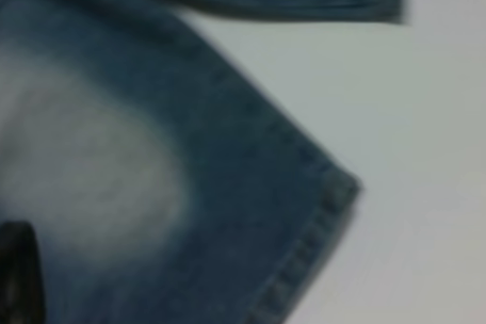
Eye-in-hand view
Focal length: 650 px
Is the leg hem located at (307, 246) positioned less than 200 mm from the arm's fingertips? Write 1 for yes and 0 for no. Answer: 0
